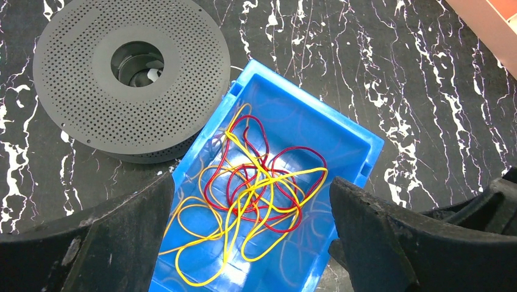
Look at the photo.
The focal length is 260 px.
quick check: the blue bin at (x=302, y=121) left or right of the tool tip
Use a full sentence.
For alignment with the blue bin at (x=302, y=121), the direction of travel is right.
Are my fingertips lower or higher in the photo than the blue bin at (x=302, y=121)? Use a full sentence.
The fingertips are lower in the photo.
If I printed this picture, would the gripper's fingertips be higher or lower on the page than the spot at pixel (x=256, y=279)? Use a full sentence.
In the picture, the gripper's fingertips appear higher than the spot at pixel (x=256, y=279).
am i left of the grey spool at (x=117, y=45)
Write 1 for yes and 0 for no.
0
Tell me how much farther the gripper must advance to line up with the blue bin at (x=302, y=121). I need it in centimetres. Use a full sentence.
Looking down the gripper's axis, the fingertips are behind the blue bin at (x=302, y=121) by 11.9 centimetres.
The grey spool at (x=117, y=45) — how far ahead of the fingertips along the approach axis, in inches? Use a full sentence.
Counting only the direction the gripper points, the grey spool at (x=117, y=45) is ahead of the jaw tips by 7.2 inches.
